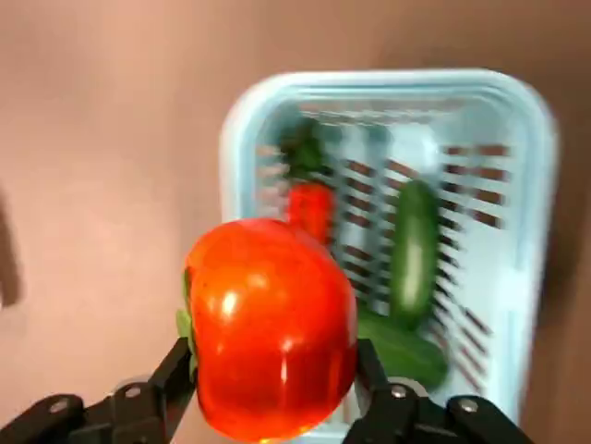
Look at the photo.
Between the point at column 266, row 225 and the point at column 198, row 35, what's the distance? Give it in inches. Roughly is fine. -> 12
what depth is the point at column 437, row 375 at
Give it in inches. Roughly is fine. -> 12
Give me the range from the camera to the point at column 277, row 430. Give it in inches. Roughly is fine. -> 5
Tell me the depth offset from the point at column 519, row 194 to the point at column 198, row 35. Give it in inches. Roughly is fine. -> 5
